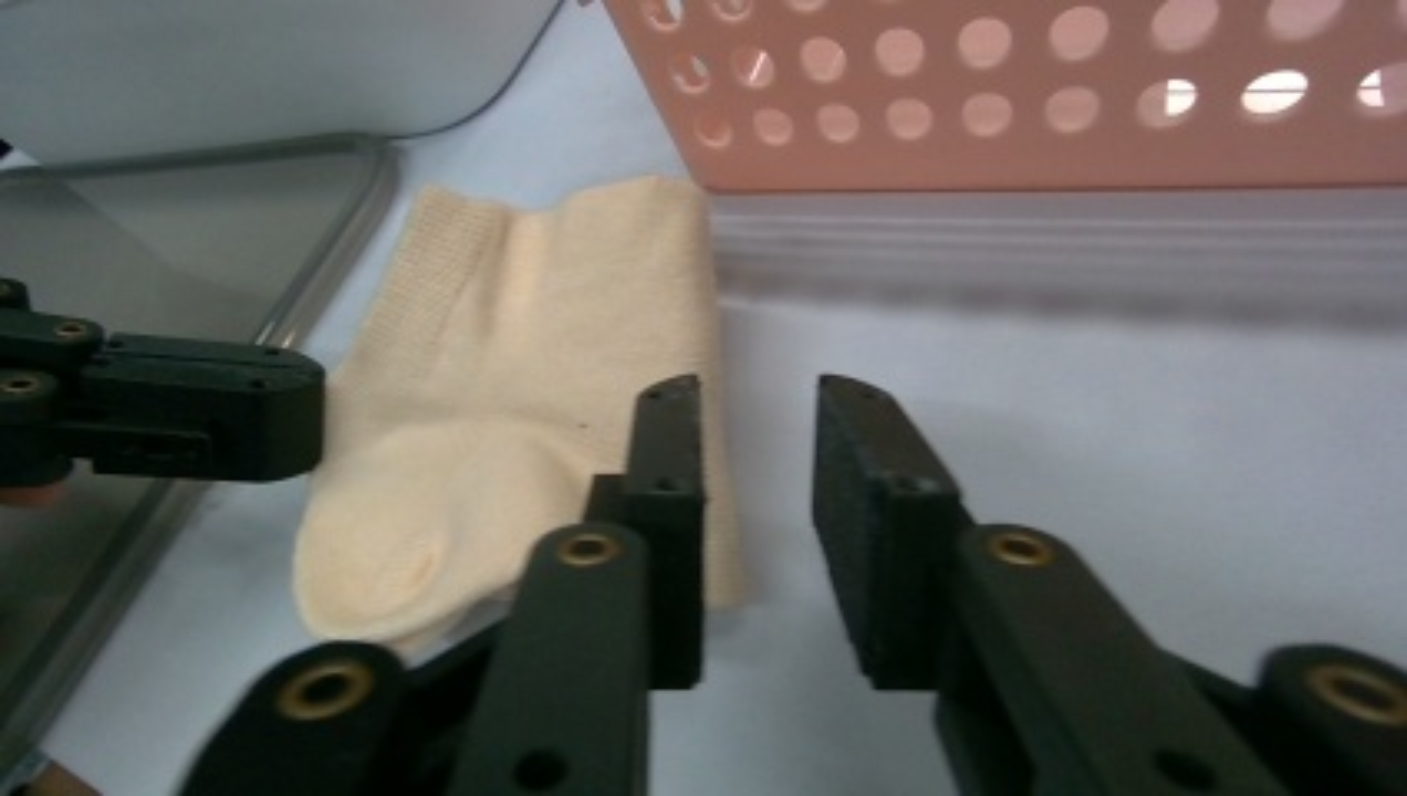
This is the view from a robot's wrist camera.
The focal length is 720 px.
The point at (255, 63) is 4.0cm above the table.
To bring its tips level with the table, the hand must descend 2.6cm.
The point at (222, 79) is 3.7cm above the table.
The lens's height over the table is 12.1cm.
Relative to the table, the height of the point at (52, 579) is 0.0cm.
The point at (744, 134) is 2.0cm above the table.
